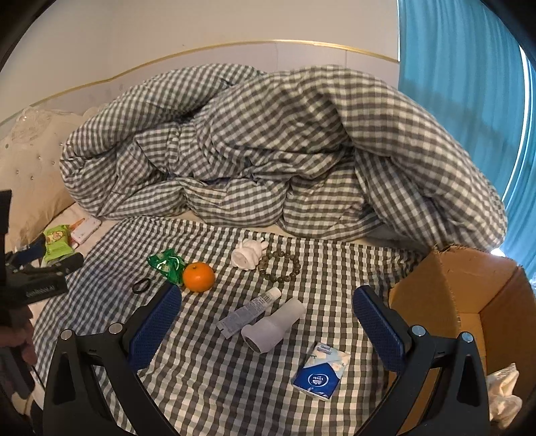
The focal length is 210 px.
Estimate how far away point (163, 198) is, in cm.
46.1
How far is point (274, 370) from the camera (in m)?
0.233
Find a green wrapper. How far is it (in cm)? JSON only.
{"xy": [166, 263], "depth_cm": 35.3}
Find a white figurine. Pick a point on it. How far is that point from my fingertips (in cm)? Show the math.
Where the fingertips would meet: at (270, 282), depth ≈ 12.9 cm
White figurine: at (249, 254), depth ≈ 36.2 cm
Ahead = object depth - fingertip depth = 36.2 - 12.9 = 23.3 cm
Right of the fingertips ≈ -3.5 cm
Down from the fingertips ≈ 1.5 cm
Distance = √(ahead² + right² + down²) = √(23.3² + (-3.5)² + 1.5²) = 23.6 cm
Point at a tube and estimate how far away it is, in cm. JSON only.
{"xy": [249, 312], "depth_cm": 30.3}
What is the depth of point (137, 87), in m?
0.336
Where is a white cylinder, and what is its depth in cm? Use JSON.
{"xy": [273, 325], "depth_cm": 26.1}
